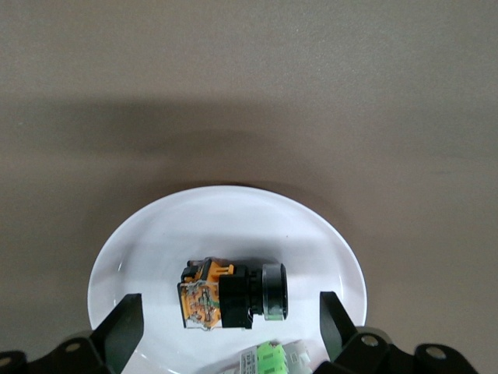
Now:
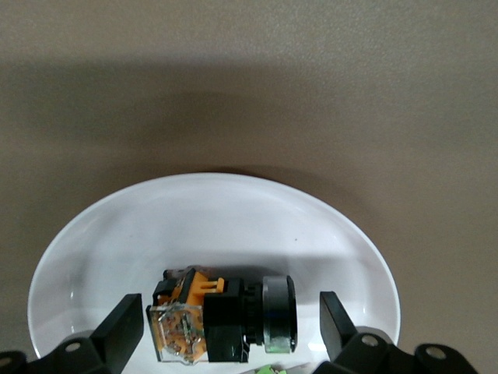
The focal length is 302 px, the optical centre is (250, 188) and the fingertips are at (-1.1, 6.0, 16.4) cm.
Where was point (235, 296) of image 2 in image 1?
[242, 276]
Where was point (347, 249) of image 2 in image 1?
[325, 244]
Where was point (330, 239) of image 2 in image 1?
[312, 236]
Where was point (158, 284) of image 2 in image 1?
[184, 270]
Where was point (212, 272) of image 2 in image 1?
[224, 262]
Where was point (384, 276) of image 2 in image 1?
[354, 265]
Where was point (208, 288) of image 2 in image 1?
[222, 271]
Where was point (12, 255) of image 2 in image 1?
[75, 249]
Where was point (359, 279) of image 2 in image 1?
[334, 265]
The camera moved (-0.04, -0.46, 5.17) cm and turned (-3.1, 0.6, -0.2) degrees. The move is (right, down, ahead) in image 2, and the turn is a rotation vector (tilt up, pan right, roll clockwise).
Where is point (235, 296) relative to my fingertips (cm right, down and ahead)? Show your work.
Same point in image 1: (242, 276)
Lens distortion: small
Without the rotation = (242, 276) rotated by (3.1, -0.6, 0.2) degrees = (239, 259)
Shift in y = 259 - 296 = -37 px
Pixels from centre = 259 - 188 = 71 px
Depth = (focal length * move down - pixels from centre * move ahead) / shift = (302 * (-0.46) - 71 * 5.17) / (-37) = (-138.92 - 367.07) / (-37) = -505.99 / (-37) = 13.7 cm
Right of the camera = (x - centre x) * depth / focal length = (235 - 250) * 13.7 / 302 = -0.7 cm
Down from the camera = (y - centre y) * depth / focal length = (296 - 188) * 13.7 / 302 = 4.9 cm
Offset = (right, down, depth) - fingertips = (-0.7, 4.9, 13.7) - (-1.1, 6.0, 16.4) = (0.4, -1.1, -2.7) cm
Is that point where the fingertips would close? maybe
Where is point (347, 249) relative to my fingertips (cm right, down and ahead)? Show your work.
Same point in image 1: (325, 244)
Lens distortion: small
Without the rotation = (325, 244) rotated by (3.1, -0.6, 0.2) degrees = (321, 227)
Shift in x = 321 - 347 = -26 px
Pixels from centre = 321 - 250 = 71 px
Depth = (focal length * move right - pixels from centre * move ahead) / shift = (302 * (-0.04) - 71 * 5.17) / (-26) = (-12.08 - 367.07) / (-26) = -379.15 / (-26) = 14.6 cm
Right of the camera = (x - centre x) * depth / focal length = (347 - 250) * 14.6 / 302 = 4.7 cm
Down from the camera = (y - centre y) * depth / focal length = (249 - 188) * 14.6 / 302 = 2.9 cm
Offset = (right, down, depth) - fingertips = (4.7, 2.9, 14.6) - (-1.1, 6.0, 16.4) = (5.8, -3.1, -1.8) cm
Is that point where the fingertips would close? no
